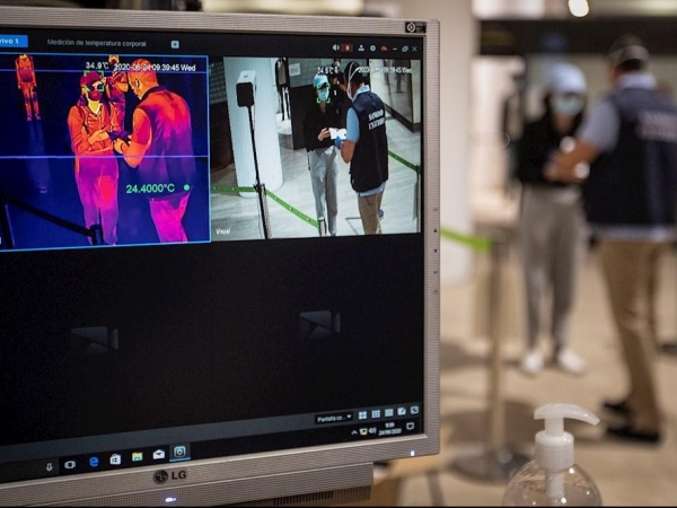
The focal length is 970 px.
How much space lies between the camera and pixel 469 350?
21.7 feet

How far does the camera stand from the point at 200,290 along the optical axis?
1367 millimetres

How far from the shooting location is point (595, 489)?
153 centimetres

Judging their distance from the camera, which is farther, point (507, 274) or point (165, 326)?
point (507, 274)

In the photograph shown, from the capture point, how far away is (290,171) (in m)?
1.39

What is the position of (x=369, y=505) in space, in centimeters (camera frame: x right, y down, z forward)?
(8, 62, 240)

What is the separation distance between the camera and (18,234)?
1291mm

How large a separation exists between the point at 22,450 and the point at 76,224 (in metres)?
0.32

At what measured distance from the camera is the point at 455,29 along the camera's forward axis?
877 centimetres

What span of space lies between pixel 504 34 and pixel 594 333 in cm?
486

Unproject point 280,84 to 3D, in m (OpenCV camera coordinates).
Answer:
(-0.08, -0.24, 1.37)

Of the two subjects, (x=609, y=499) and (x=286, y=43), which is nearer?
(x=286, y=43)

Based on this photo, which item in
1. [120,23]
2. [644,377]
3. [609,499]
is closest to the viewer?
[120,23]

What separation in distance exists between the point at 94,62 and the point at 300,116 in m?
0.29

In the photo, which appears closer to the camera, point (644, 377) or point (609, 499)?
point (609, 499)

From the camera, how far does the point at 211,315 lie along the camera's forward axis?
1.38 meters

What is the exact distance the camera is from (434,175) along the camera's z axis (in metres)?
1.45

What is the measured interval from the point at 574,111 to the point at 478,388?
1.74 meters

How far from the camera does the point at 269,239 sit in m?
1.38

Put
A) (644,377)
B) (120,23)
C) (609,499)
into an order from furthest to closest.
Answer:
(644,377), (609,499), (120,23)

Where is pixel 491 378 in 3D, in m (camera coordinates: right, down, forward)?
(0.68, 0.55, 4.29)

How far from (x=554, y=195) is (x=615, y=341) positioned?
151 centimetres

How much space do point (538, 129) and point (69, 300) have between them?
186 inches
